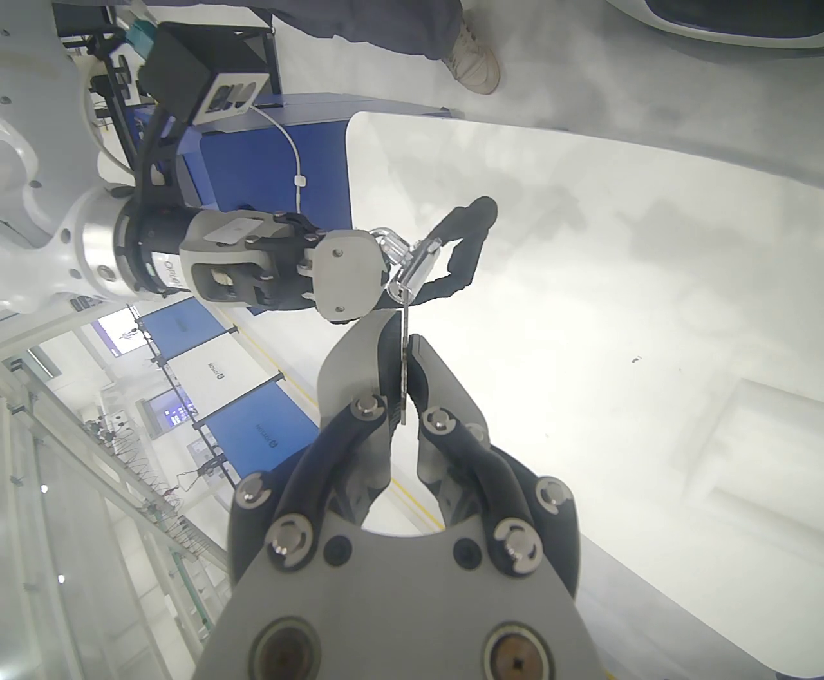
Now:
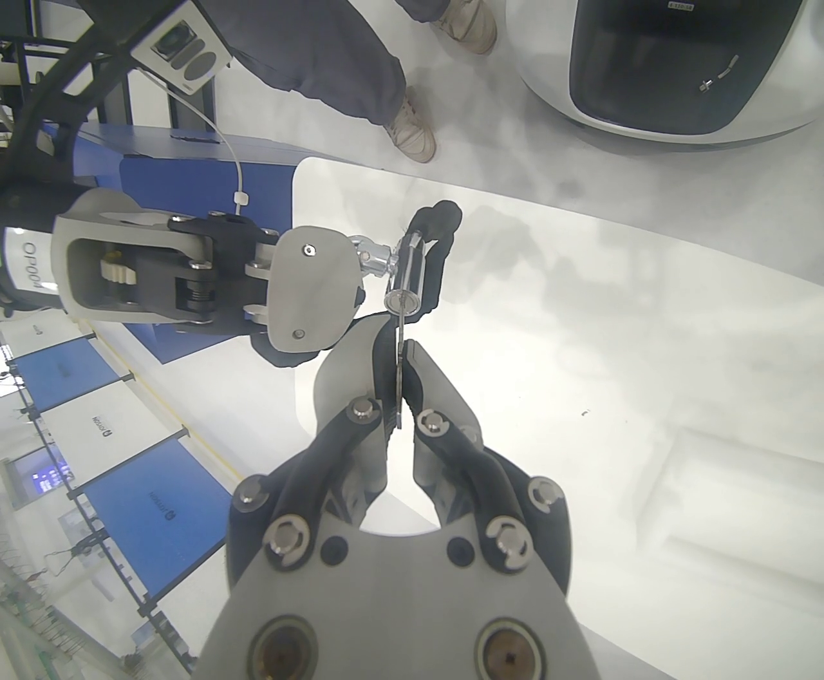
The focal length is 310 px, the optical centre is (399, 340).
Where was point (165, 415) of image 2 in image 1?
[264, 361]
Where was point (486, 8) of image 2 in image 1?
out of view
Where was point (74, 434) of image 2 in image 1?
[195, 378]
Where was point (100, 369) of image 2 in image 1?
[210, 323]
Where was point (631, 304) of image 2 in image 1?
[690, 243]
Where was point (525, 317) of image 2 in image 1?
[574, 260]
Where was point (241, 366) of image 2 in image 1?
[322, 319]
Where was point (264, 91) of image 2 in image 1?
[321, 41]
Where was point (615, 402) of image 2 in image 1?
[670, 349]
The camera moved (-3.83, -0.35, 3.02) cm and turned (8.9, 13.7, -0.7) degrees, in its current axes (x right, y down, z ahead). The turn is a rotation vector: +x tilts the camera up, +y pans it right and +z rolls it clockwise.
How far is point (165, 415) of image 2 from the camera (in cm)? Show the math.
Match in image 1: (264, 361)
Lens distortion: too large to triangulate
Depth: about 366.7 cm
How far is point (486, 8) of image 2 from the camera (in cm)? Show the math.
Match in image 1: out of view, so can't triangulate
Depth: about 69.1 cm
